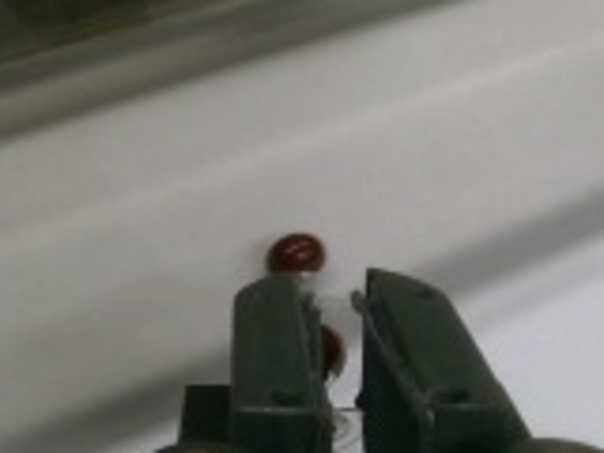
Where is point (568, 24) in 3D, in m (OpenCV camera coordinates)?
(0.064, -0.048, 0.207)

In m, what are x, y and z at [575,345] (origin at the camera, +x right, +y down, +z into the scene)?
(0.052, 0.023, 0.158)

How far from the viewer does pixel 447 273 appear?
163 mm

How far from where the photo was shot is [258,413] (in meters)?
0.08

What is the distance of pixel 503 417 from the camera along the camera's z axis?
0.08 meters

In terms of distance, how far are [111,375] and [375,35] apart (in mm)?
103

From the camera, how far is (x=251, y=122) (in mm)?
178

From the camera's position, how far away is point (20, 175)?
6.42 inches

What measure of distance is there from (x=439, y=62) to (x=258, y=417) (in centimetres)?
13.5

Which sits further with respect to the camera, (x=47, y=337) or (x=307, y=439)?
(x=47, y=337)

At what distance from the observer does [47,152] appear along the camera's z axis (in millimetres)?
167

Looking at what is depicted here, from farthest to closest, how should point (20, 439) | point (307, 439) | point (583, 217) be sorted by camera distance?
point (583, 217)
point (20, 439)
point (307, 439)

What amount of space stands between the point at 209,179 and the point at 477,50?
7.4 centimetres

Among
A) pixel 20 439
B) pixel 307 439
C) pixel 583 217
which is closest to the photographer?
pixel 307 439

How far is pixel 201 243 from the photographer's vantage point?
0.523 ft

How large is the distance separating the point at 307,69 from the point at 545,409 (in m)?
0.09

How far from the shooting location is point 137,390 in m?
0.14

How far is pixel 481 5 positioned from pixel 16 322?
0.13 metres

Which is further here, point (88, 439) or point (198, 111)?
point (198, 111)

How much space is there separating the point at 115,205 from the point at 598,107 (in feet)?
0.36

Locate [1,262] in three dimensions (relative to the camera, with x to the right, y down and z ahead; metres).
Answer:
(-0.057, 0.007, 0.152)

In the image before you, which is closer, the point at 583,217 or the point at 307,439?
the point at 307,439

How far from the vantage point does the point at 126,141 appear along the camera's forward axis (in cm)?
17.1
